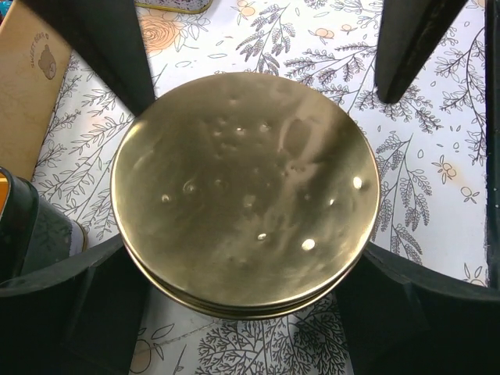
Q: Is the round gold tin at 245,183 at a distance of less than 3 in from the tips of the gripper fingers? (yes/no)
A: Yes
